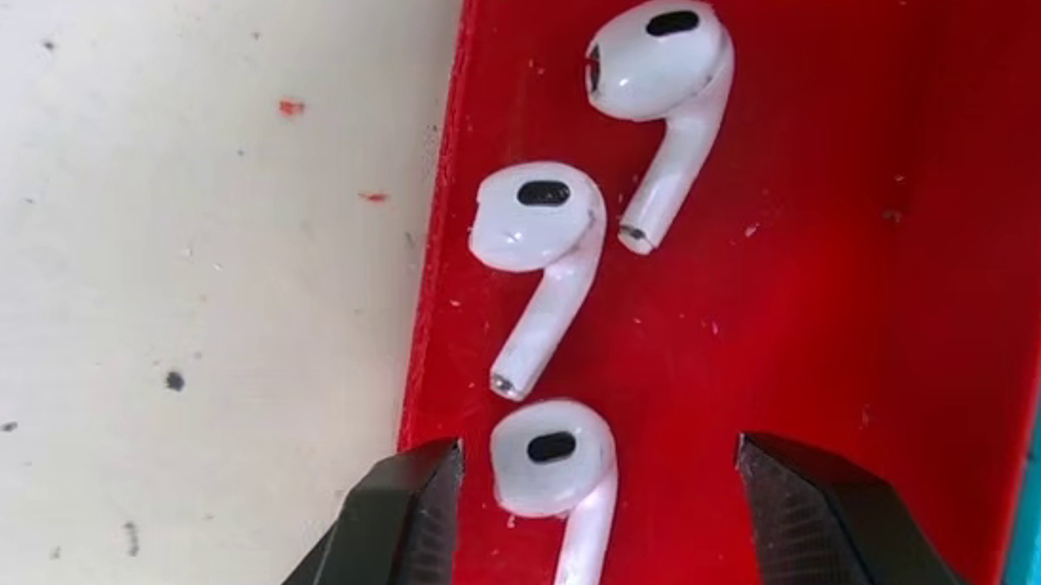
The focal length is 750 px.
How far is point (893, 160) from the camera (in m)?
0.118
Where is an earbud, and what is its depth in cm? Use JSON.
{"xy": [542, 217], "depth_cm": 10.1}
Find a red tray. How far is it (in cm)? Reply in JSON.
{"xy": [846, 295], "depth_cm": 12.0}
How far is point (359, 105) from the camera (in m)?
0.110
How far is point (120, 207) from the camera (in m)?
0.108
